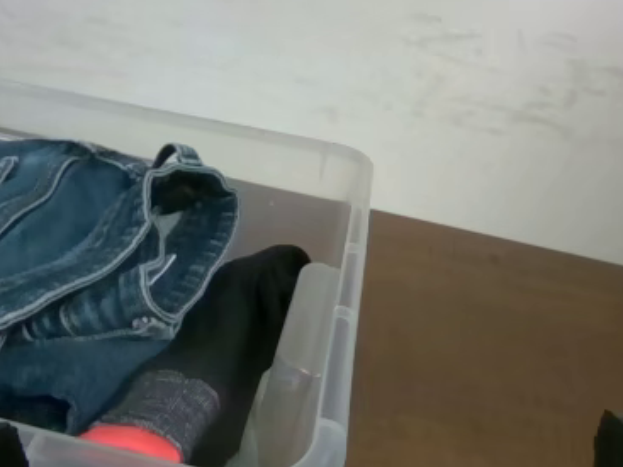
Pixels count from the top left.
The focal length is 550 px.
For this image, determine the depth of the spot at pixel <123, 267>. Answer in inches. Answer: 9.8 inches
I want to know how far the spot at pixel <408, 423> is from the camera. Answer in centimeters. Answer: 34.1 centimeters
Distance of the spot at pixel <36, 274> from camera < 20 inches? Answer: yes
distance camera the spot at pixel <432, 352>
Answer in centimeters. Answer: 41.3 centimeters
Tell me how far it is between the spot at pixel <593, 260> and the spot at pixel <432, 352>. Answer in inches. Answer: 11.9 inches
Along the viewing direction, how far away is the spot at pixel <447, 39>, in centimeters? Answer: 54.9 centimeters
